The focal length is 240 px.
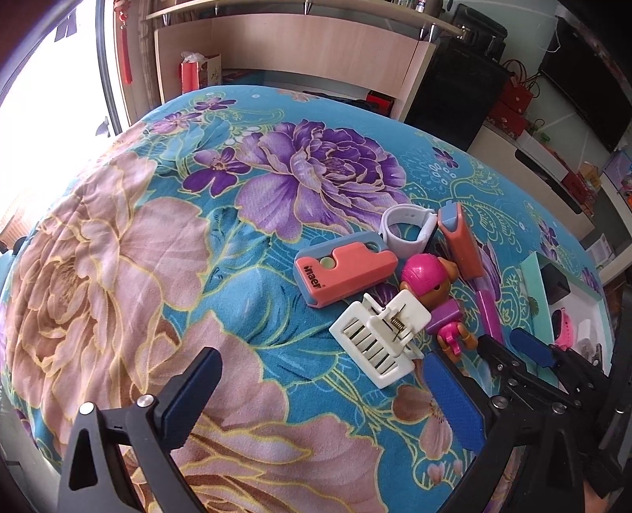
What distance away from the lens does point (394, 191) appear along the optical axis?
0.804 ft

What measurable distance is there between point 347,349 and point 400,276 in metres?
0.078

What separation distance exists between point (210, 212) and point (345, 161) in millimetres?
157

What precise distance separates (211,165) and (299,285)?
156mm

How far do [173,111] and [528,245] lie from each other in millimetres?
578

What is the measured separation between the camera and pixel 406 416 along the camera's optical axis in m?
0.124

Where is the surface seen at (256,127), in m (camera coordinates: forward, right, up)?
(0.276, -0.076, 0.167)

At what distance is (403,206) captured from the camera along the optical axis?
20.9 cm

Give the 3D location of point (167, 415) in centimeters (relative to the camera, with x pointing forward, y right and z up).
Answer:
(5.7, -5.0, -5.2)

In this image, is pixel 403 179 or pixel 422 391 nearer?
pixel 422 391

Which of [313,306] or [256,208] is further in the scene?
[256,208]

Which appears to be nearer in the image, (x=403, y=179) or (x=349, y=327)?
(x=349, y=327)

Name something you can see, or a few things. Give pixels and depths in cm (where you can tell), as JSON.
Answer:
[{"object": "teal-rimmed white box", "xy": [535, 300]}, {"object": "white wristband", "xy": [406, 231], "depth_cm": 21.7}, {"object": "purple lighter", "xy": [489, 312], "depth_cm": 17.4}, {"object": "white hair clip", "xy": [380, 338], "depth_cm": 11.7}]

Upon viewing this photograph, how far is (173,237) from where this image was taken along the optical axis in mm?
170

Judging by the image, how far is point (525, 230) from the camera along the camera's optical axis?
0.888ft

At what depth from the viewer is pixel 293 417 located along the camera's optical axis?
117 millimetres

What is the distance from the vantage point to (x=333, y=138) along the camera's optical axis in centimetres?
28.5

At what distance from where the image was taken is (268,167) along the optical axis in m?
0.232
